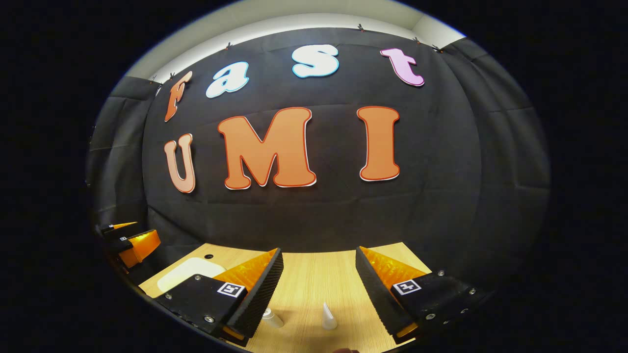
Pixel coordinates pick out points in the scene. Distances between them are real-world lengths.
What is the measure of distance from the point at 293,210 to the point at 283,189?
0.320 feet

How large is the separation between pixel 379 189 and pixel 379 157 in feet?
0.440

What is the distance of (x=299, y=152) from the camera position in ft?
1.652

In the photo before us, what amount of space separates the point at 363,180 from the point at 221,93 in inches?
26.97

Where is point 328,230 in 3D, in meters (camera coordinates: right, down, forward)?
(0.054, 0.220, 0.592)

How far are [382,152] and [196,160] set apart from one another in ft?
2.408

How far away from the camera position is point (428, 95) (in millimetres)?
440

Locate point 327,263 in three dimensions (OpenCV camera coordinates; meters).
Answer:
(0.052, 0.376, 0.556)

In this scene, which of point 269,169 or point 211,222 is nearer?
point 269,169

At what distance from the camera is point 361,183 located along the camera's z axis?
21.07 inches

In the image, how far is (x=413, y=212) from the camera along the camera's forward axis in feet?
1.859

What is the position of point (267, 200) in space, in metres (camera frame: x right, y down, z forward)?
(-0.175, 0.083, 0.558)

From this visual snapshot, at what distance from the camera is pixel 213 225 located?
609mm

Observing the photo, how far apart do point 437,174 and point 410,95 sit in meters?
0.386

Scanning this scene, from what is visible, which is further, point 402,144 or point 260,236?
point 260,236

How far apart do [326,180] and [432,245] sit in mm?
689

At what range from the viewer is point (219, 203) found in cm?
57.2

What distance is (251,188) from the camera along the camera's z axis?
21.49 inches

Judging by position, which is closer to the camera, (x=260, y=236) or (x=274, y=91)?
(x=274, y=91)

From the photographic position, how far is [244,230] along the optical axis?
60.5 centimetres

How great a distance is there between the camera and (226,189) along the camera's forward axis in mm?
552
